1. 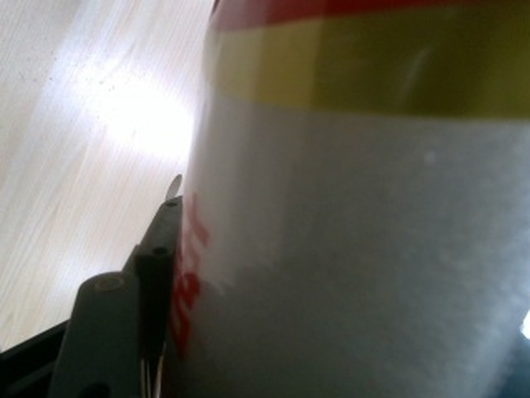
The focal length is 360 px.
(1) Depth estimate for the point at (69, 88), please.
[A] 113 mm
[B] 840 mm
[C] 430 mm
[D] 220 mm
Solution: [D] 220 mm
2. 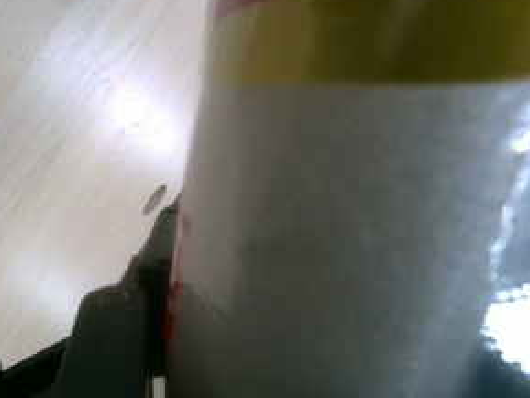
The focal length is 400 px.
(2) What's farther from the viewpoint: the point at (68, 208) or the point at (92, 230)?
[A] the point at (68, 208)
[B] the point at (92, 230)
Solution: [B] the point at (92, 230)
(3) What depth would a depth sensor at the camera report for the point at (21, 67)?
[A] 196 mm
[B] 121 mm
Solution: [A] 196 mm
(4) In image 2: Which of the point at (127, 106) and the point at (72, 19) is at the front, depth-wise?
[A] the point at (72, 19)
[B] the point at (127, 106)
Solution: [A] the point at (72, 19)
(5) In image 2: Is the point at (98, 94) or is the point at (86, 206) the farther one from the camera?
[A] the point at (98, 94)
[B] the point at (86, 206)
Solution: [B] the point at (86, 206)
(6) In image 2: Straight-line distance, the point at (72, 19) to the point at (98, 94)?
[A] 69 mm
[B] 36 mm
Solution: [A] 69 mm
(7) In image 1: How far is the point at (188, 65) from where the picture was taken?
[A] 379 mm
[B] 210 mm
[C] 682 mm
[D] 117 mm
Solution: [A] 379 mm
